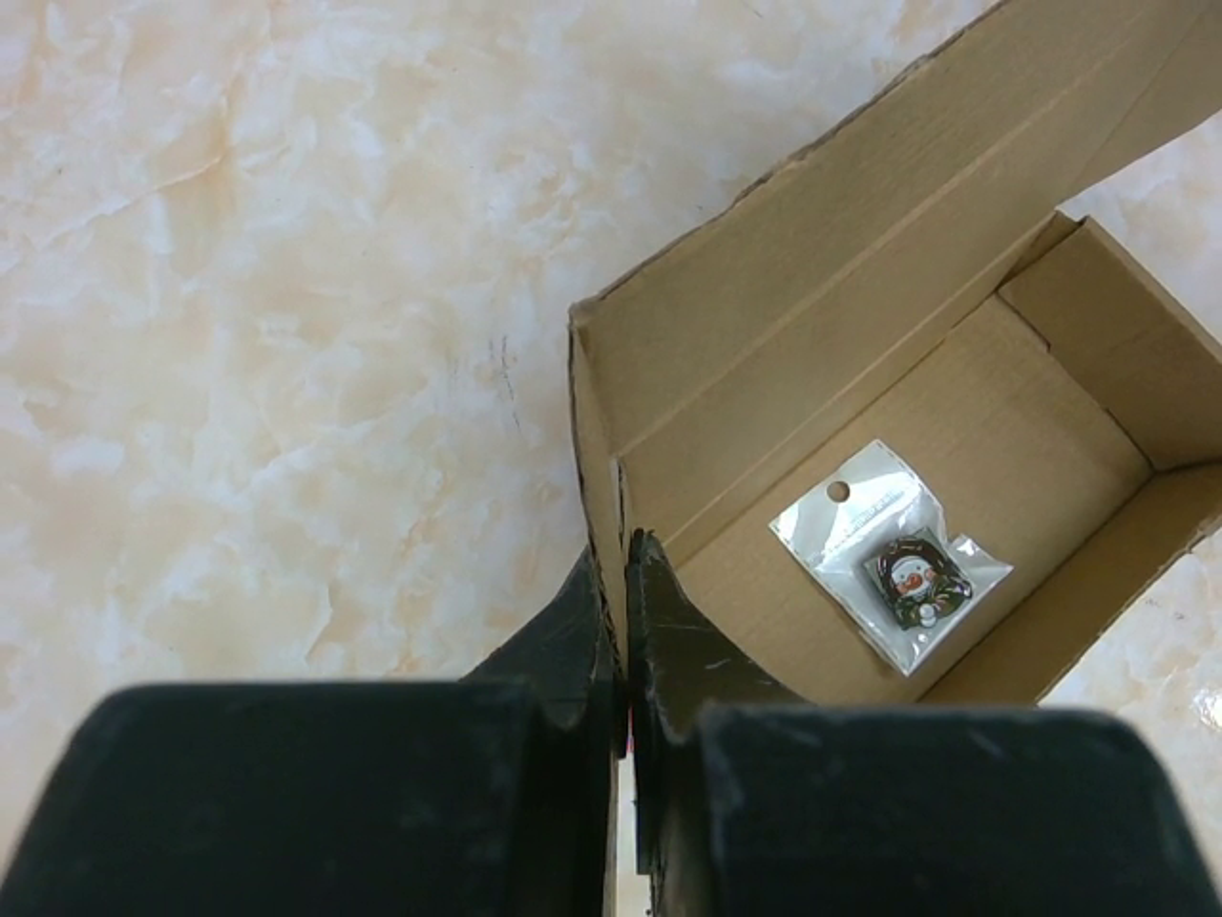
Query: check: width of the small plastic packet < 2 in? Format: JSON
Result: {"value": false}
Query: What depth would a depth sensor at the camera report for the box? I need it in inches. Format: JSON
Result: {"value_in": 10.6}
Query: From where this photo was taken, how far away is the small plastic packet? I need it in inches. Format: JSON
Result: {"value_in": 10.2}
